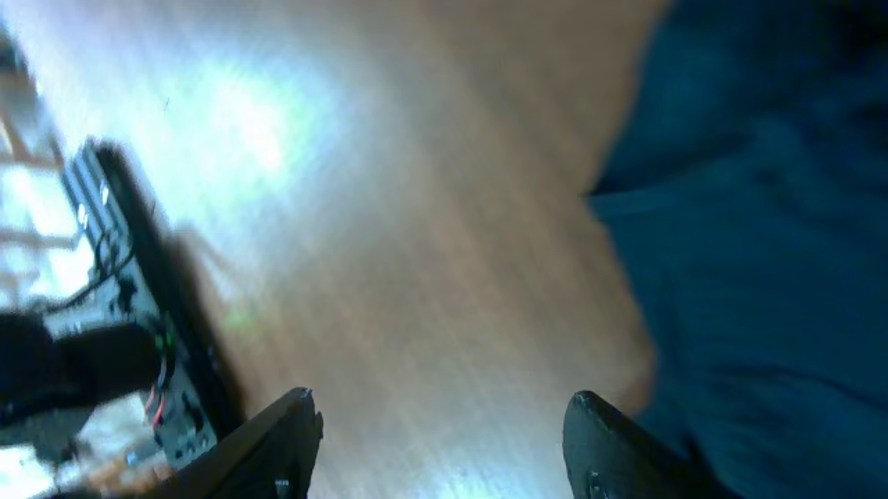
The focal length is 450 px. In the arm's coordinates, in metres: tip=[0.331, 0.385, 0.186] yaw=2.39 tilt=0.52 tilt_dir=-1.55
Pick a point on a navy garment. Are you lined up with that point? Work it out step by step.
Navy garment: at (738, 200)
Going straight down, the gripper lands at: (558, 287)
Gap right in the picture ≈ 0.075 m
Gap up in the picture ≈ 0.049 m
Picture right, in the arm's axes = (cos(yaw), sin(yaw)) = (cos(2.39), sin(2.39)) = (-0.731, 0.683)
Picture up, in the arm's axes = (-sin(yaw), cos(yaw)) = (-0.683, -0.731)
Move = gap right × picture right + gap up × picture up = 0.075 × (-0.731, 0.683) + 0.049 × (-0.683, -0.731) = (-0.088, 0.015) m
Target = tip + move = (0.331, 0.385) + (-0.088, 0.015) = (0.243, 0.400) m
Distance to move = √((-0.088)² + 0.015²) = 0.089 m
Lined up (within 0.02 m)? 0.089 ≥ 0.02, so no
